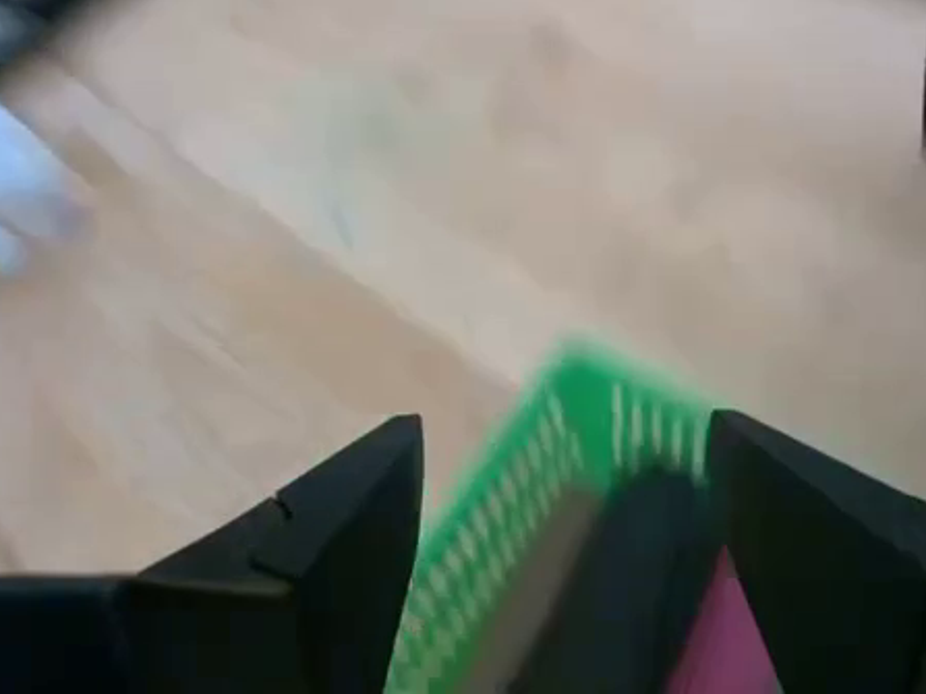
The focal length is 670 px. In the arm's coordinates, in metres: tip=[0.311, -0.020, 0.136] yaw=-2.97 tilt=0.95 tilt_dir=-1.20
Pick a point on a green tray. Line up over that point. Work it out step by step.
Green tray: at (603, 421)
Where the gripper would land: (643, 593)
Error right in the picture ≈ -0.004 m
Error up in the picture ≈ 0.047 m
Picture right, in the arm's axes = (cos(yaw), sin(yaw)) = (cos(-2.97), sin(-2.97)) = (-0.985, -0.171)
Picture up, in the arm's axes = (-sin(yaw), cos(yaw)) = (0.171, -0.985)
Move = error right × picture right + error up × picture up = -0.004 × (-0.985, -0.171) + 0.047 × (0.171, -0.985) = (0.012, -0.046) m
New position = tip + move = (0.311, -0.020) + (0.012, -0.046) = (0.323, -0.066) m
Length of the move = √(0.012² + (-0.046)²) = 0.048 m
Lined up before moving (within 0.02 m)? 0.048 ≥ 0.02, so no
